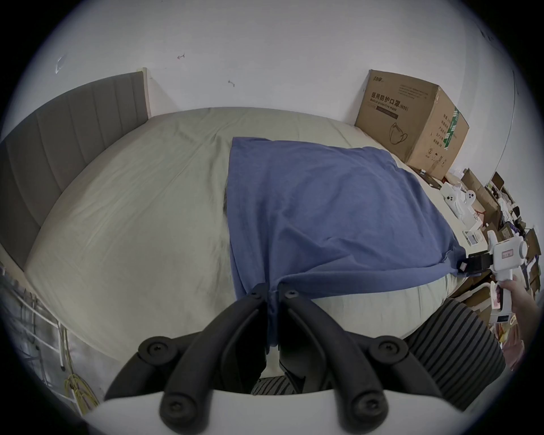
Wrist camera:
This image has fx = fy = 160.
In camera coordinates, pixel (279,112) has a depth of 81.5cm.
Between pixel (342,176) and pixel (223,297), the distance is 33.5cm.
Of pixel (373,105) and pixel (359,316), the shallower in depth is pixel (359,316).
